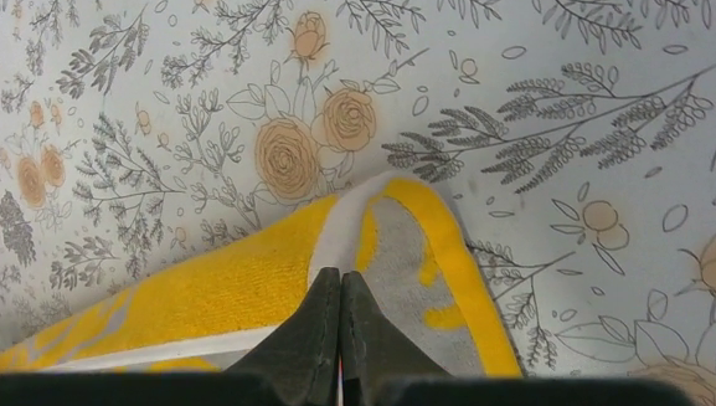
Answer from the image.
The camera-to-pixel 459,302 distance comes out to 20.8 cm.
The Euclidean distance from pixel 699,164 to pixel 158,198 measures 26.6 cm.
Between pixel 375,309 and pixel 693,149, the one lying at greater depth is pixel 693,149.
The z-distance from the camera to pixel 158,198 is 31.2 cm.
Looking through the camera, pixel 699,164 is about 16.0 cm away.
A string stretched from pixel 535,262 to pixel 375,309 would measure 10.4 cm.
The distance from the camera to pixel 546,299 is 19.4 cm.
